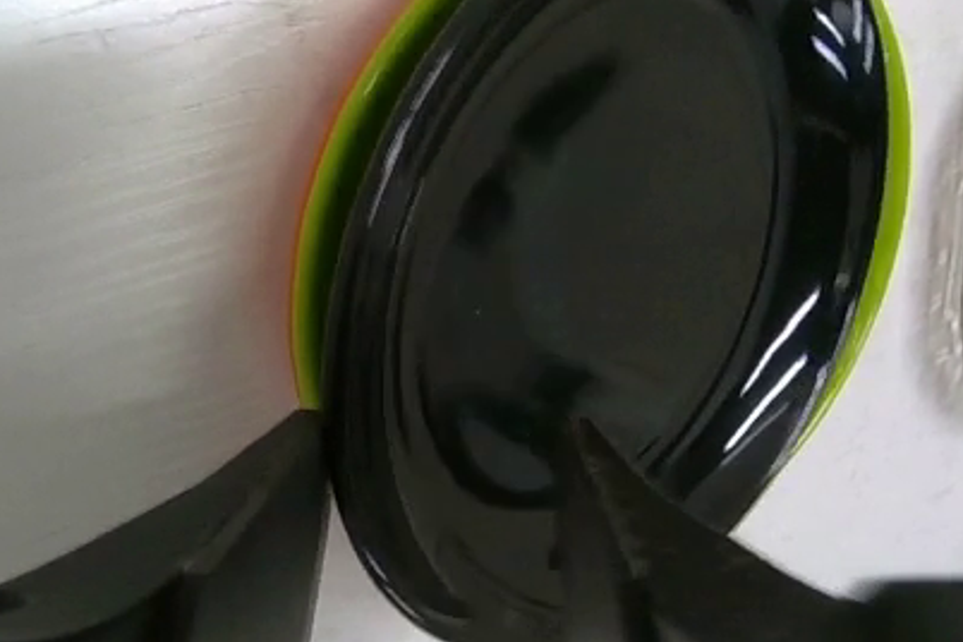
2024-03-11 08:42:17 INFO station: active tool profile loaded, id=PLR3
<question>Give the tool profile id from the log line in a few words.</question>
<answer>PLR3</answer>
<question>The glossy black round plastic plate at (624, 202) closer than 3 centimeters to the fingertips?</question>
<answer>No.</answer>
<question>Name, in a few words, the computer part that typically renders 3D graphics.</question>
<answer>The graphics processor (GPU)</answer>
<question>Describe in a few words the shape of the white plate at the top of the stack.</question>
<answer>The top plate is black, not white; it's oval.</answer>
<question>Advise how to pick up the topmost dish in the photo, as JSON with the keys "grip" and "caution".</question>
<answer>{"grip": "pinch the rim with one finger on each side and lift slowly", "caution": "the surface looks smooth and may slip, and the dishes beneath may come along with it"}</answer>
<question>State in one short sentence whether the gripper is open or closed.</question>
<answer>The gripper is open.</answer>
